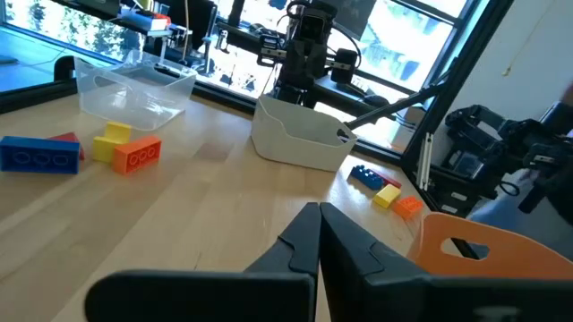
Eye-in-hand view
Prompt: Quick one: tapping the orange block near <138, 153> to move it nearer the blue block near <30, 155>. left or right side, as seen in the image?
Response: right

Prompt: Laying a cloth over one half of the frame, right or left, which half leaves the blue block near <30, 155> covered?
Response: left

Prompt: I want to add a text label beside the orange block near <138, 153> on its side away from the gripper. Should it go to the left or right of the orange block near <138, 153>?
Response: left

